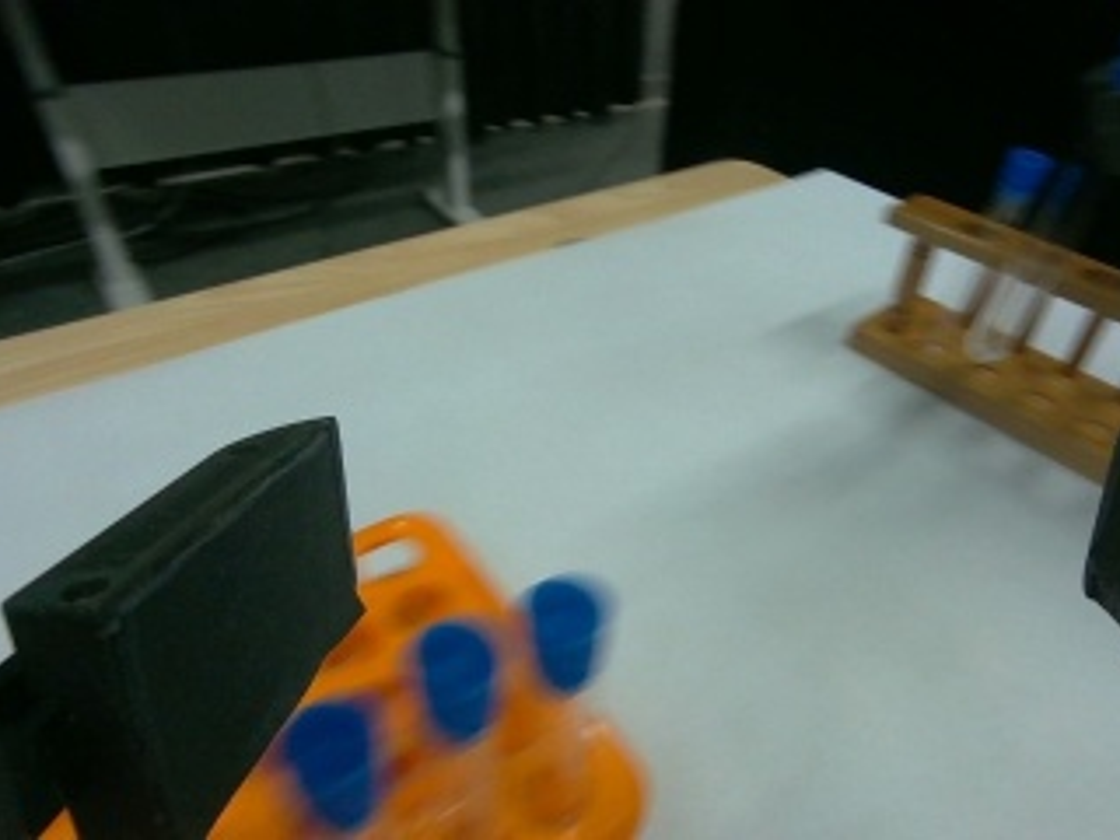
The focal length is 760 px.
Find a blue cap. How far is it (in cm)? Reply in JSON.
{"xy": [330, 743], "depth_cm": 11.6}
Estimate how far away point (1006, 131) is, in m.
1.02
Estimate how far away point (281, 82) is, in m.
1.56
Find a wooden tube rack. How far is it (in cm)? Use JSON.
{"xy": [1030, 393], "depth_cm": 39.4}
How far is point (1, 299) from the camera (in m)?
1.49
